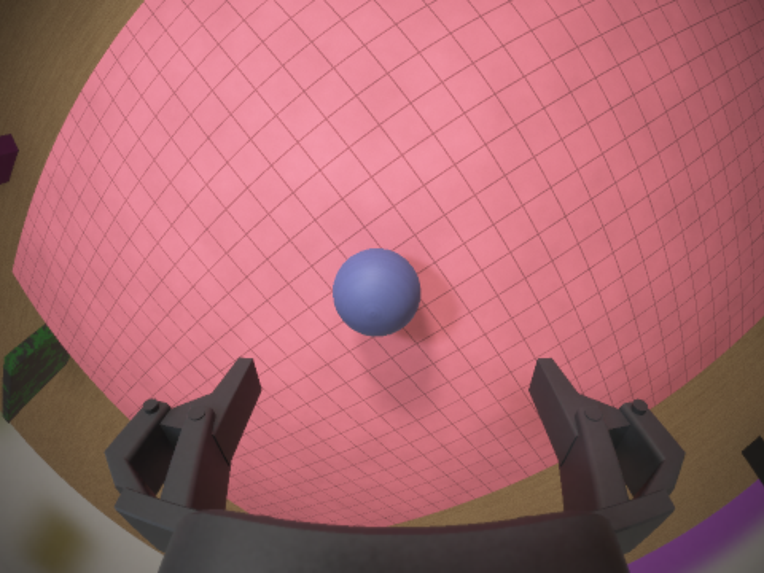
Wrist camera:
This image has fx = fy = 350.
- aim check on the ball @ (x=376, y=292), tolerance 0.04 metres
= Yes.
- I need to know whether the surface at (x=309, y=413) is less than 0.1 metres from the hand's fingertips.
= No.
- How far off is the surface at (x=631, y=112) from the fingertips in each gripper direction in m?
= 0.170 to the right / 0.099 up / 0.148 forward
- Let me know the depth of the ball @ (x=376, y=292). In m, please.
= 0.194
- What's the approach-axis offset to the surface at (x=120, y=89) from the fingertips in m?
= 0.160
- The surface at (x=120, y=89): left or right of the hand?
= left
